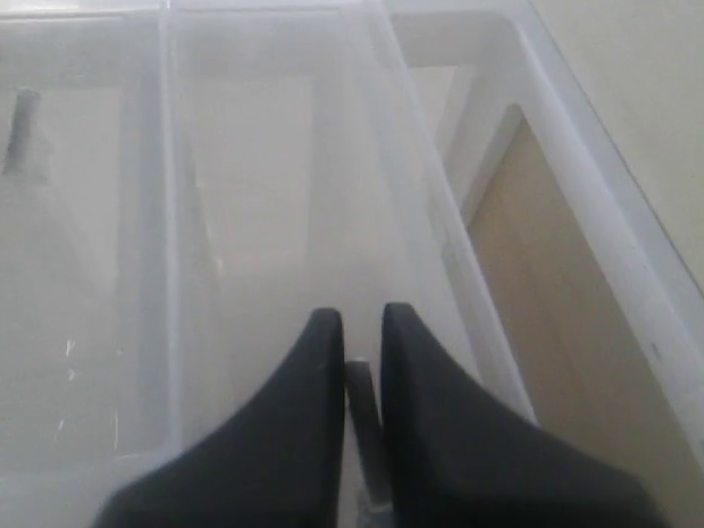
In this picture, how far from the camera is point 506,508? 51 millimetres.
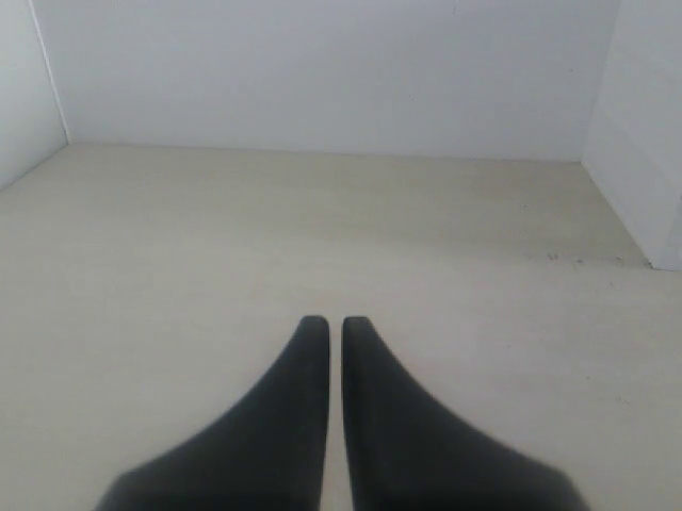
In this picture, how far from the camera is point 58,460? 299 millimetres.
